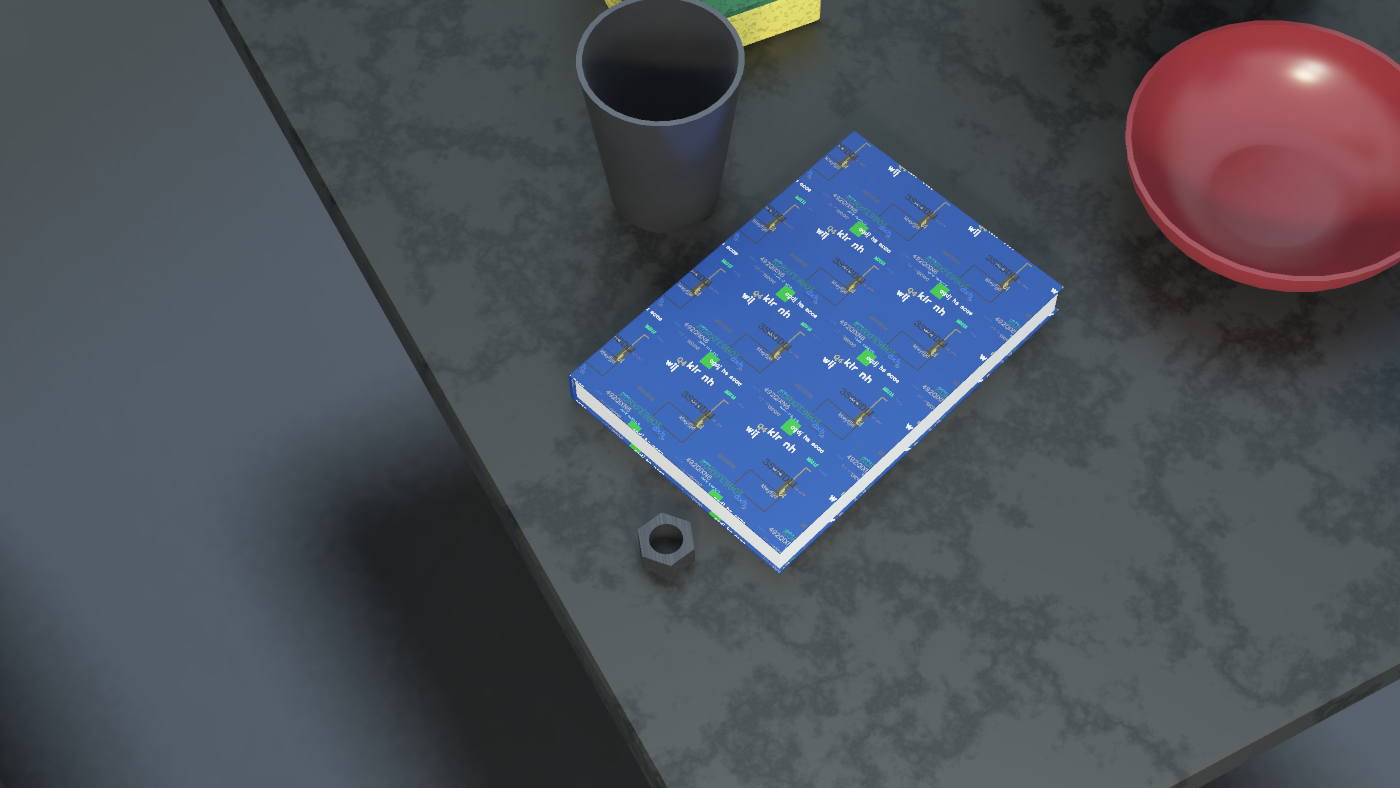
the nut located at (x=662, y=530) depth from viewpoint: 1.17 m
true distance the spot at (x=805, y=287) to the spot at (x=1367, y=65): 0.33 m
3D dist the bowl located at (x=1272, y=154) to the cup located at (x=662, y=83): 0.33 m
